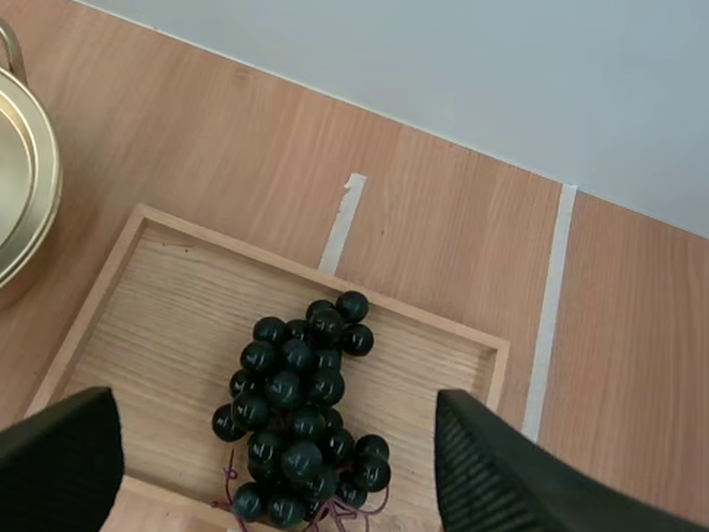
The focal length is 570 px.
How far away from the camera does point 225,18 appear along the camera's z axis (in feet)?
1.322

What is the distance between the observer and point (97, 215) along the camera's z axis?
378mm

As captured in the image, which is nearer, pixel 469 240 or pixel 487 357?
pixel 487 357

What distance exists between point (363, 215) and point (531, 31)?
0.164 m

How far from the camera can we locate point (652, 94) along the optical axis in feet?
1.170

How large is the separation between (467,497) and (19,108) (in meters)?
0.327

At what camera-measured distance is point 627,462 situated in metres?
0.392

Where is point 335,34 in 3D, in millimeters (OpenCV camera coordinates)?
(-13, -160, 387)

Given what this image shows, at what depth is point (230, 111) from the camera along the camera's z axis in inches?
16.71

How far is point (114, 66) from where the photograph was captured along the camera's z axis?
1.371ft

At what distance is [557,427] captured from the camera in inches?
15.38

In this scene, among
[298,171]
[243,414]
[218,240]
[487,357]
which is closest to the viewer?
[243,414]

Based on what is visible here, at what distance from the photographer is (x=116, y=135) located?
1.312 ft

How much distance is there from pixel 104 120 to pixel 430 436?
31.5cm

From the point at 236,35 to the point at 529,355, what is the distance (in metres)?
0.318

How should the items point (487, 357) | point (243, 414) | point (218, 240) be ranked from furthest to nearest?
point (487, 357) > point (218, 240) > point (243, 414)

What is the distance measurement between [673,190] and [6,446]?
464 mm

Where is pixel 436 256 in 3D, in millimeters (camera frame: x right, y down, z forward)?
(60, -7, 417)

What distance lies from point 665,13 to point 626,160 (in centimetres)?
13.0

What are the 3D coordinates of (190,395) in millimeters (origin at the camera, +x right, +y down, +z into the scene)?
(-100, 79, 343)

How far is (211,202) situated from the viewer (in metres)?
0.397

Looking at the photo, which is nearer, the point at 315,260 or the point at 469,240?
the point at 315,260

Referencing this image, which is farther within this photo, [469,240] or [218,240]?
[469,240]
